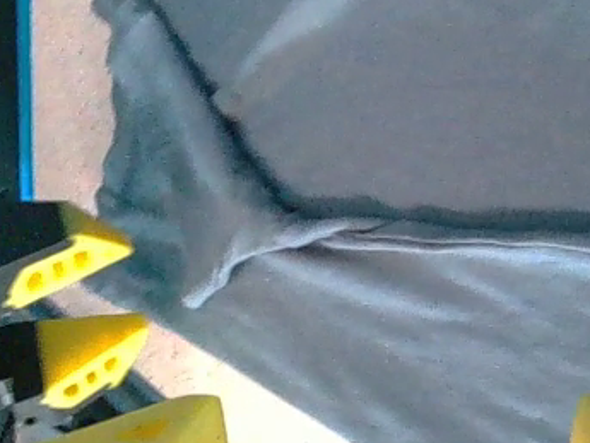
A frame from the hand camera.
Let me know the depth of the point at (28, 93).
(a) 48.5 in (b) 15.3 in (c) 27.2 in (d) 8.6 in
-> (c)
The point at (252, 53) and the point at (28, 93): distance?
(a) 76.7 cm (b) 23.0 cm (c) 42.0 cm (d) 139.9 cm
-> (c)
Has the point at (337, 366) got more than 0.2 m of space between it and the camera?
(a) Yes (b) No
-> (a)
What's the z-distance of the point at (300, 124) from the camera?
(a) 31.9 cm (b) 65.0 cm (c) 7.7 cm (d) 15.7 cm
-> (a)
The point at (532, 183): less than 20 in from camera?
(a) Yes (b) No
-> (a)
